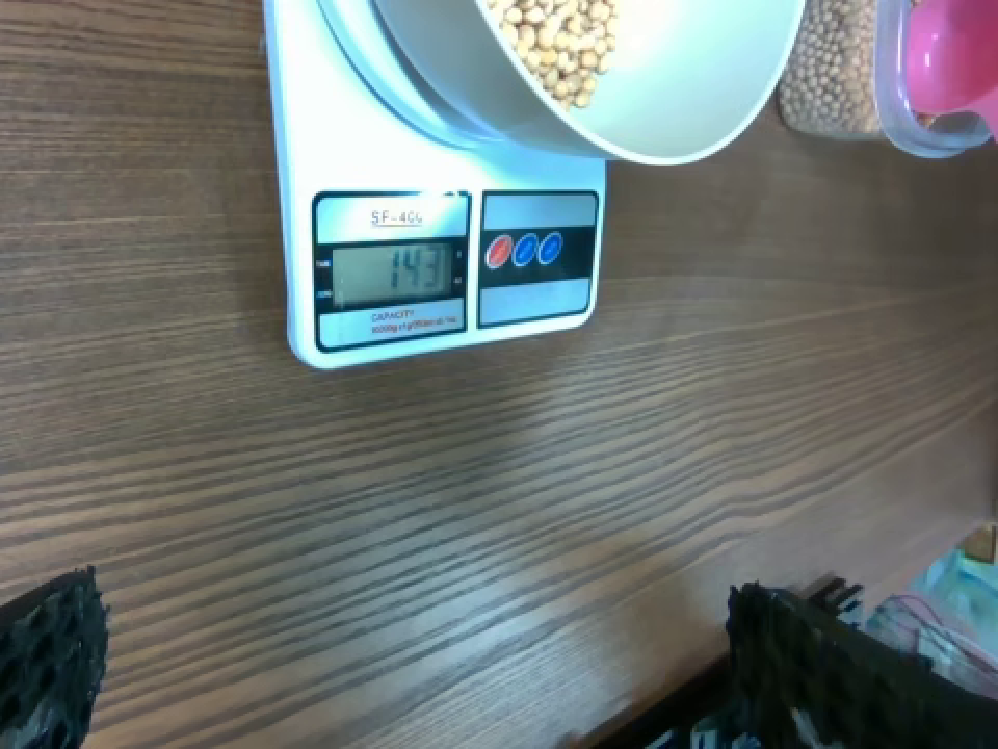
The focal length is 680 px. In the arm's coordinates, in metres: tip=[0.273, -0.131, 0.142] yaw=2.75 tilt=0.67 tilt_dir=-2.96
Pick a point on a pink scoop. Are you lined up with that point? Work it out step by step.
Pink scoop: pixel (980, 40)
Where the gripper would land, going straight down: (167, 431)
Error right in the picture ≈ 0.387 m
Error up in the picture ≈ 0.185 m
Picture right, in the arm's axes = (cos(yaw), sin(yaw)) = (cos(2.75), sin(2.75)) = (-0.924, 0.382)
Picture up, in the arm's axes = (-sin(yaw), cos(yaw)) = (-0.382, -0.924)
Move = error right × picture right + error up × picture up = 0.387 × (-0.924, 0.382) + 0.185 × (-0.382, -0.924) = (-0.428, -0.023) m
Target = tip + move = (0.273, -0.131) + (-0.428, -0.023) = (-0.155, -0.154) m
Distance to move = √((-0.428)² + (-0.023)²) = 0.429 m
Lined up (within 0.02 m)? 0.429 ≥ 0.02, so no
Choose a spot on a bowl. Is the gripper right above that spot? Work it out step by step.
Bowl: pixel (689, 84)
Where the gripper would land, going straight down: (167, 431)
Error right in the picture ≈ 0.166 m
Error up in the picture ≈ 0.125 m
Picture right, in the arm's axes = (cos(yaw), sin(yaw)) = (cos(2.75), sin(2.75)) = (-0.924, 0.382)
Picture up, in the arm's axes = (-sin(yaw), cos(yaw)) = (-0.382, -0.924)
Move = error right × picture right + error up × picture up = 0.166 × (-0.924, 0.382) + 0.125 × (-0.382, -0.924) = (-0.201, -0.052) m
Target = tip + move = (0.273, -0.131) + (-0.201, -0.052) = (0.072, -0.183) m
Distance to move = √((-0.201)² + (-0.052)²) = 0.208 m
Lined up (within 0.02 m)? 0.208 ≥ 0.02, so no
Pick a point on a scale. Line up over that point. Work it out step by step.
Scale: pixel (443, 219)
Where the gripper would land, going straight down: (167, 431)
Error right in the picture ≈ 0.097 m
Error up in the picture ≈ 0.076 m
Picture right, in the arm's axes = (cos(yaw), sin(yaw)) = (cos(2.75), sin(2.75)) = (-0.924, 0.382)
Picture up, in the arm's axes = (-sin(yaw), cos(yaw)) = (-0.382, -0.924)
Move = error right × picture right + error up × picture up = 0.097 × (-0.924, 0.382) + 0.076 × (-0.382, -0.924) = (-0.119, -0.033) m
Target = tip + move = (0.273, -0.131) + (-0.119, -0.033) = (0.154, -0.164) m
Distance to move = √((-0.119)² + (-0.033)²) = 0.123 m
Lined up before moving (within 0.02 m)? 0.123 ≥ 0.02, so no
